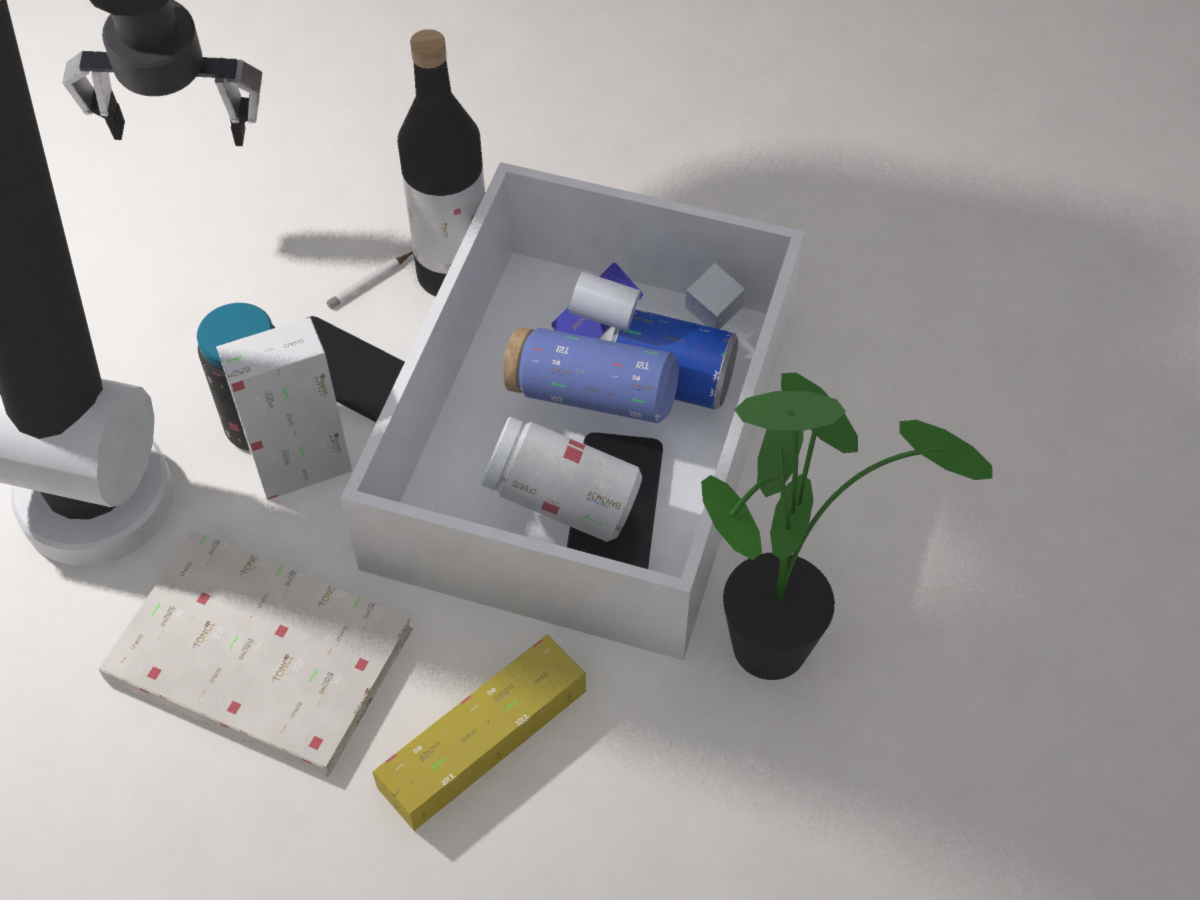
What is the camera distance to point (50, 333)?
1248mm

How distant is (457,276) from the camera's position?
1.459 metres

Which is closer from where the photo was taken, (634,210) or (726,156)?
(634,210)

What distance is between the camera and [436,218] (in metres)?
1.500

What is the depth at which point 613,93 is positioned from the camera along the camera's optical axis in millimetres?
1762

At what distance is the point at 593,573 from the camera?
129.9cm

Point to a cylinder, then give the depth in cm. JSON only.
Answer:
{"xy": [604, 301], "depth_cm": 144.8}

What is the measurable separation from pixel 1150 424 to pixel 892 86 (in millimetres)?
496

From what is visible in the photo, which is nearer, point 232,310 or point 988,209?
point 232,310

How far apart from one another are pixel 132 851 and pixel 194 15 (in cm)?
99.1

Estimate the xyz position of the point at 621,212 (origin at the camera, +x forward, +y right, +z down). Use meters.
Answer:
(1.529, 0.021, -0.227)

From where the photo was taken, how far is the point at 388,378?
153.3cm

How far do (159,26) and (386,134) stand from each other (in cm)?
43.2

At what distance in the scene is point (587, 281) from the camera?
145.3 centimetres

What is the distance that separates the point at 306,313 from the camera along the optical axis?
1.588m

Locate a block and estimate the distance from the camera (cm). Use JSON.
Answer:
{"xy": [715, 297], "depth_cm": 148.7}

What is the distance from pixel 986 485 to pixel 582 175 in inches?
21.27

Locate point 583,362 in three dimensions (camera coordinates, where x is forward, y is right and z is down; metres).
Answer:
(1.428, -0.015, -0.078)

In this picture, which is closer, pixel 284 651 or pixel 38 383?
pixel 38 383
